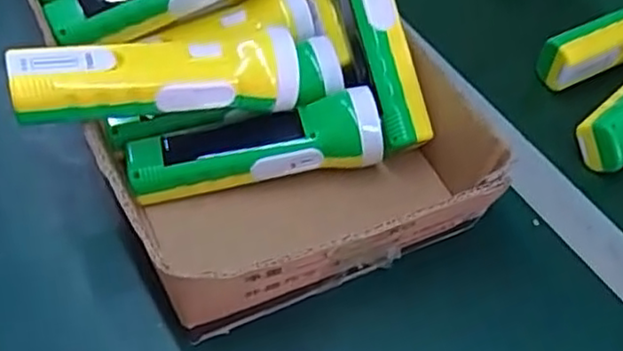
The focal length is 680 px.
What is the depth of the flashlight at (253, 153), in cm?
45.3
